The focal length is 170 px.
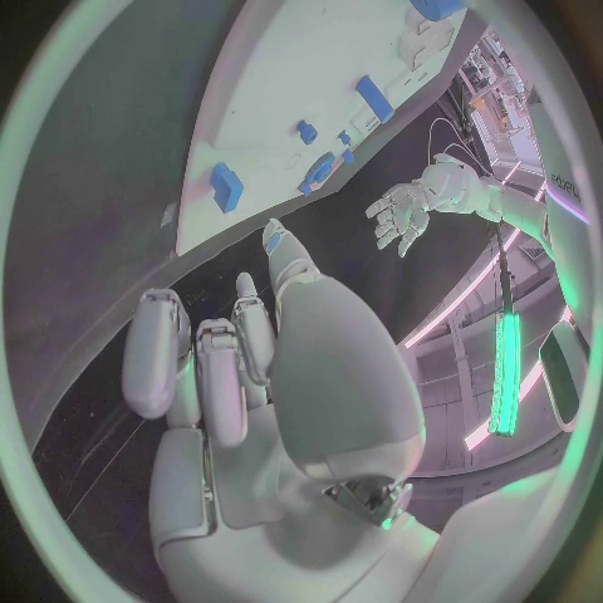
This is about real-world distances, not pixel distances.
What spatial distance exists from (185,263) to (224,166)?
13.3 cm

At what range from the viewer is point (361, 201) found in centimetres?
91.1

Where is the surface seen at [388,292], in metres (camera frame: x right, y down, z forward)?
(0.683, -0.056, 1.131)

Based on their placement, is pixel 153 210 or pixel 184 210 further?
pixel 184 210

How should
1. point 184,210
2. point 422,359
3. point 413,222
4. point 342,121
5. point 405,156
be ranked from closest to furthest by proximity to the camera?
point 184,210, point 342,121, point 413,222, point 405,156, point 422,359

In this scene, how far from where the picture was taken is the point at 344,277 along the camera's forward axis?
1.15 m

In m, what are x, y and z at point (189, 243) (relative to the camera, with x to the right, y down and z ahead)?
(-0.115, -0.051, 0.159)

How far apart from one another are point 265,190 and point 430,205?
1.147ft

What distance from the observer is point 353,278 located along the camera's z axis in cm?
114.4

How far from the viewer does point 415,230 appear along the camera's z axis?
0.965 ft

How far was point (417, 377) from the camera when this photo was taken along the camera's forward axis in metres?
2.43

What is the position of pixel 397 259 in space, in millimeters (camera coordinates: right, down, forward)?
(694, -230, 1018)

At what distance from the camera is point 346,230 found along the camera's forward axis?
1017 millimetres

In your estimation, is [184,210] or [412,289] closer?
[184,210]

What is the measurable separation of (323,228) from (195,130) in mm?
1041

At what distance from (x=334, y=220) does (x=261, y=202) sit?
34.24 inches

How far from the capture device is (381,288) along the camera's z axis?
1.13 metres

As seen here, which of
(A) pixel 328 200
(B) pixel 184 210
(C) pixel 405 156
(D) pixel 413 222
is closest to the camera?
(B) pixel 184 210

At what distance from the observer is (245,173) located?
140mm

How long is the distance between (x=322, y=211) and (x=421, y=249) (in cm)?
71.5

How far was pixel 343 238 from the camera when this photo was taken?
1.04 m

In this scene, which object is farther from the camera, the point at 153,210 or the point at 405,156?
the point at 405,156

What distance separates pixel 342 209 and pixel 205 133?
3.374 feet
